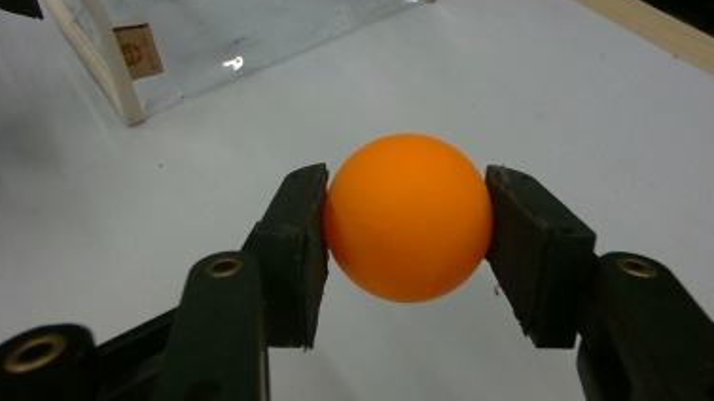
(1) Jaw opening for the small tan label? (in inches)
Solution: 0.6 in.
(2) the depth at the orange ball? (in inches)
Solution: 2.8 in.
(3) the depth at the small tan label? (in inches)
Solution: 8.2 in.
